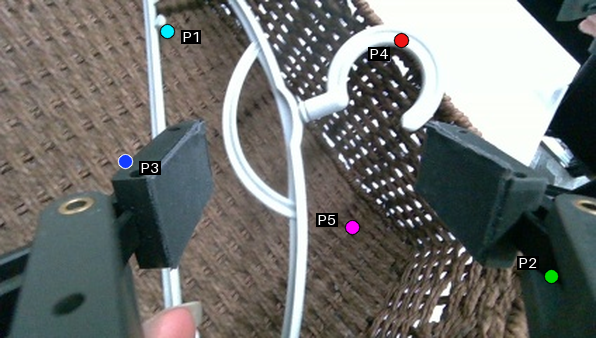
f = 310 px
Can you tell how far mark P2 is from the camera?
I'd say 2.6 inches.
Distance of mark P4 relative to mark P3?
Straight line: 7.5 inches.
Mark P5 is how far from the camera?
I'd estimate 10.0 inches.
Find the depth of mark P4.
Its depth is about 6.8 inches.
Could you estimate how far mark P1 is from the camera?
Close to 10.0 inches.
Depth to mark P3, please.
Depth: 8.1 inches.
